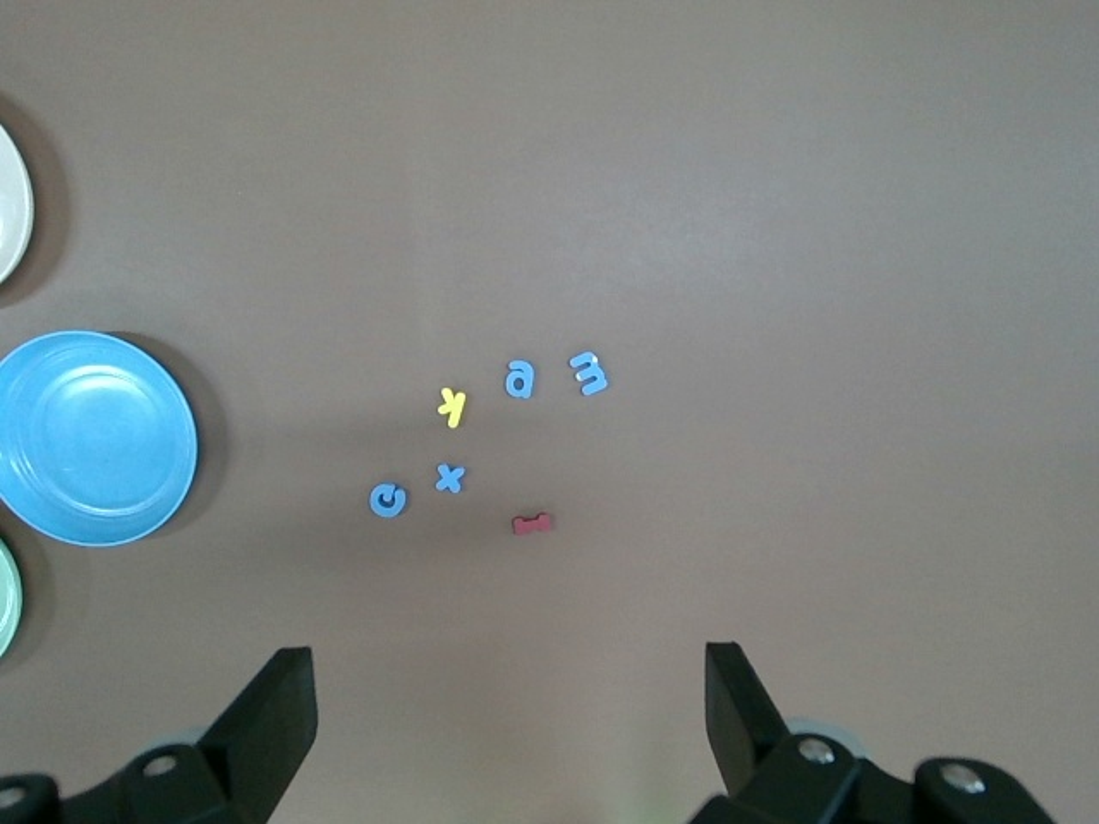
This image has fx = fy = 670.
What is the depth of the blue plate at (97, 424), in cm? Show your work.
Physical span ≈ 19.5 cm
Edges: (98, 333), (98, 545)
Apparent span = 545 - 333 = 212 px
Depth = focal length * physical span / apparent span = 670 * 19.5 / 212 = 61.6 cm
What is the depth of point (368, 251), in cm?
59.1
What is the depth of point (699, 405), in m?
0.609
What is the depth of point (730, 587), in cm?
63.6
